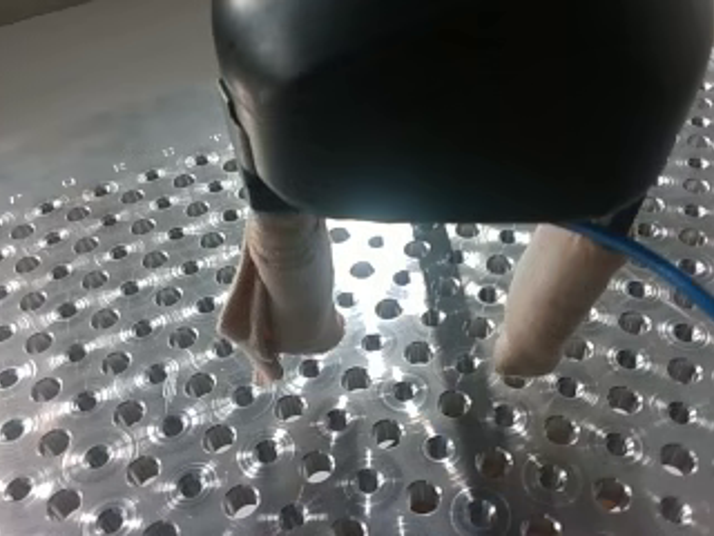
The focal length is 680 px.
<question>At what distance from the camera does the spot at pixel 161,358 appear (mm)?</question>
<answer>204 millimeters</answer>
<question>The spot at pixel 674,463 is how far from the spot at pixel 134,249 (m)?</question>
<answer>0.183 meters</answer>
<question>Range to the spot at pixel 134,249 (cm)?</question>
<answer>24.2 centimeters</answer>
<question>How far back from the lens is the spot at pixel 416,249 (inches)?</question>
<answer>9.0 inches</answer>
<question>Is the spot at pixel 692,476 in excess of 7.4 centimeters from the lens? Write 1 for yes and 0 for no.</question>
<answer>1</answer>
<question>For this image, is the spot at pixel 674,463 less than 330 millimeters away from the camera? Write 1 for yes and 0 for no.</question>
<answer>1</answer>
